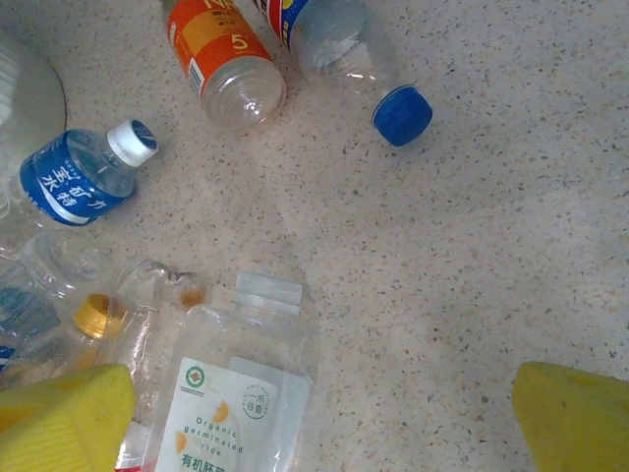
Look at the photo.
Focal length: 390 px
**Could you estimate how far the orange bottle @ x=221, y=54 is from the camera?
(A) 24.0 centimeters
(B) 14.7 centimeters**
(A) 24.0 centimeters

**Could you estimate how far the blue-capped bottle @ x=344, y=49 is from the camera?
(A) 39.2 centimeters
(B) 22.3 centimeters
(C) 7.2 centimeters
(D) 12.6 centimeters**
(B) 22.3 centimeters

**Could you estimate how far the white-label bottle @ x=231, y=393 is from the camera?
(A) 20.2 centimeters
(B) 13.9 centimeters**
(A) 20.2 centimeters

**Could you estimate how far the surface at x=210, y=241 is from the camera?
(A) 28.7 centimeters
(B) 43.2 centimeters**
(A) 28.7 centimeters

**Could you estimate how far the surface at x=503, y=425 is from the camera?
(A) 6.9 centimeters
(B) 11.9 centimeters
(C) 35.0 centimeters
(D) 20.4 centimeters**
(D) 20.4 centimeters

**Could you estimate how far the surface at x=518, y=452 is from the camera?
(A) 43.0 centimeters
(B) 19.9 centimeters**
(B) 19.9 centimeters

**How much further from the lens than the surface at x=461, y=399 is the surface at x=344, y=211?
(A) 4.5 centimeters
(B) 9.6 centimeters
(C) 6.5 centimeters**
(A) 4.5 centimeters

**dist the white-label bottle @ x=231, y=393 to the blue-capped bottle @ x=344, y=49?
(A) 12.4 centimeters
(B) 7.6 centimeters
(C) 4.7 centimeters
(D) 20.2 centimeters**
(D) 20.2 centimeters

